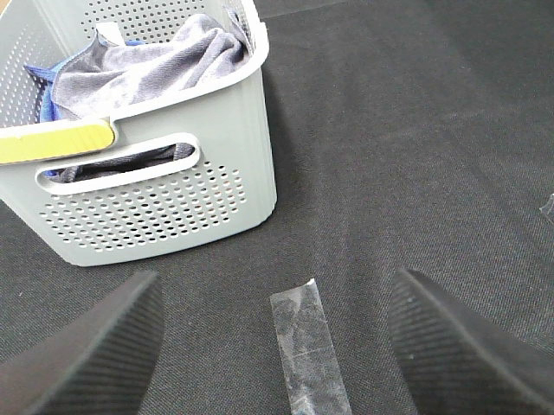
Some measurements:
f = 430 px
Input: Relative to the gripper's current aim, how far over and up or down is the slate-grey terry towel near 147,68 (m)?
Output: 0.126 metres to the left / 0.031 metres up
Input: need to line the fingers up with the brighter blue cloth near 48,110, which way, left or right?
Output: left
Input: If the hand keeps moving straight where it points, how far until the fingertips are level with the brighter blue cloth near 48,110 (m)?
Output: 0.365 metres
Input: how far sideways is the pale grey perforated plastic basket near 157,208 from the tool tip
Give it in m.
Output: 0.097 metres to the left
